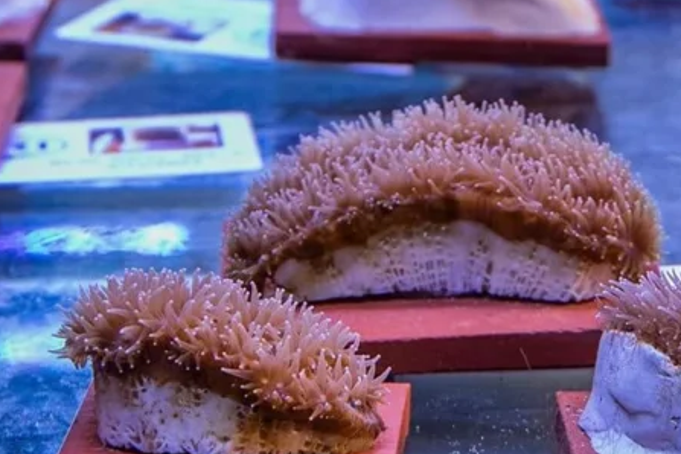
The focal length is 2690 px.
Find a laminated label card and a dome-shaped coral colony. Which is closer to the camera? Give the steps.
Laminated label card: at (96, 154), depth ≈ 56.0 cm
Dome-shaped coral colony: at (445, 211), depth ≈ 47.0 cm
Comparison: 47.0 < 56.0
Closer: dome-shaped coral colony
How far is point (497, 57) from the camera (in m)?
0.609
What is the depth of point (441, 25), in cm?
61.4
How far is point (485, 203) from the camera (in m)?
0.468
